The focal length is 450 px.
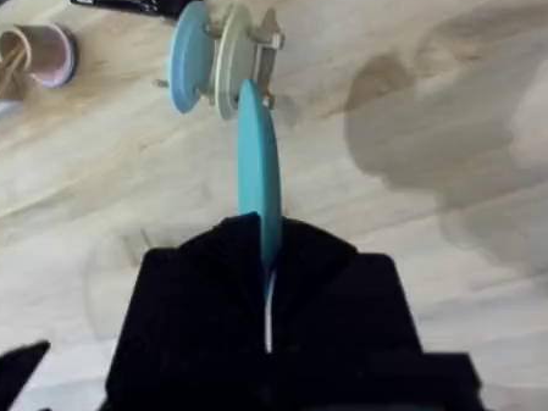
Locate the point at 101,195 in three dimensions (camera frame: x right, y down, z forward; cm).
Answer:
(-24.0, -1.4, 61.5)

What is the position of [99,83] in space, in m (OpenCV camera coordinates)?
(-0.232, -0.162, 0.583)

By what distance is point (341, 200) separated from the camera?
509 millimetres

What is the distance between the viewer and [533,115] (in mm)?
433

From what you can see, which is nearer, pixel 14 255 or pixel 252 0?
pixel 252 0

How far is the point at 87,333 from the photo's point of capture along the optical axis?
670 millimetres

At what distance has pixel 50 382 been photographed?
0.714 m

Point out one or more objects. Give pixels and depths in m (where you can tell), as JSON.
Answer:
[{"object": "light blue plate", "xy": [187, 55], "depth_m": 0.424}, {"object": "small whitish slotted dish rack", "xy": [260, 37], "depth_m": 0.482}, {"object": "thin round turquoise plate", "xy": [258, 165]}]

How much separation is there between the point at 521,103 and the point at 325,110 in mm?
192

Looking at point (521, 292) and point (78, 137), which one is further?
point (78, 137)

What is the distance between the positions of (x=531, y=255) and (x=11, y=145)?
69.2 cm

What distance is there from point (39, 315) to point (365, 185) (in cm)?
54.5

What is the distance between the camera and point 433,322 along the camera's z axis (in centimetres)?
50.2

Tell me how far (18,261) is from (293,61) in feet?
1.723

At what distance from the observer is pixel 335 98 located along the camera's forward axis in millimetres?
489

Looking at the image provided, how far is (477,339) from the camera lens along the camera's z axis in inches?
19.32

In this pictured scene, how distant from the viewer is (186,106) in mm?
467

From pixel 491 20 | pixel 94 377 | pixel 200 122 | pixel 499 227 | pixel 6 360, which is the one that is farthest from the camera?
pixel 94 377
